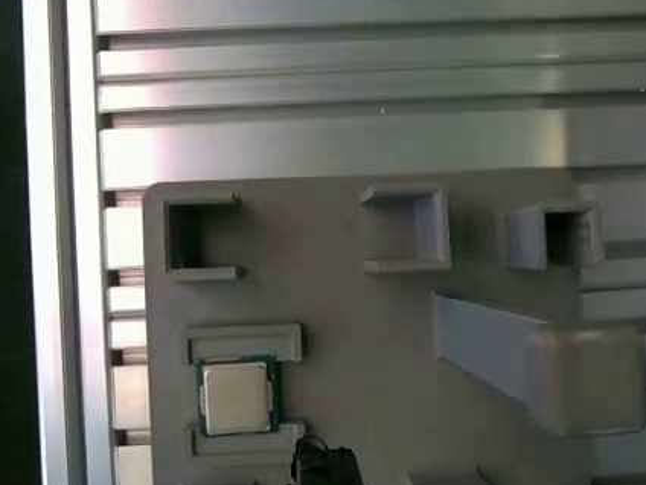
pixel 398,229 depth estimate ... 11.9 in
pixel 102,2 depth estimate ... 11.8 in
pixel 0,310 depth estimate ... 43.1 in
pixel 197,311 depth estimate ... 11.6 in
